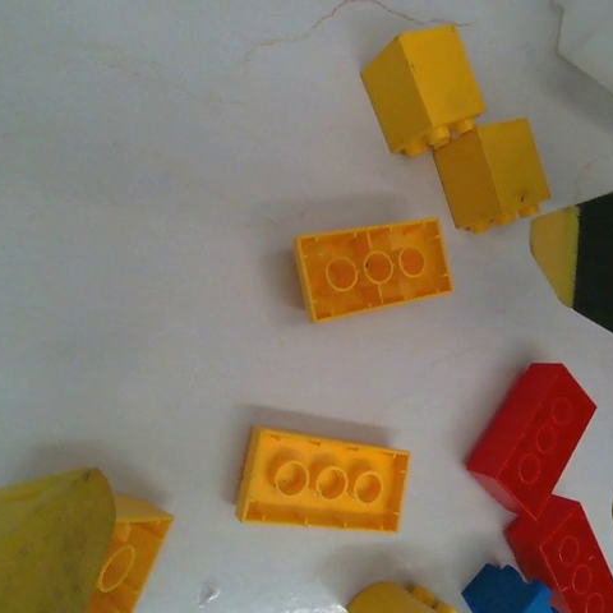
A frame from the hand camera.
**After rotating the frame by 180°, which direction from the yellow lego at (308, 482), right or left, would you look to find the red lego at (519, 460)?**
left

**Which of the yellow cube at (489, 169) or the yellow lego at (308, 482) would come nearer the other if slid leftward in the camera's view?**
the yellow cube

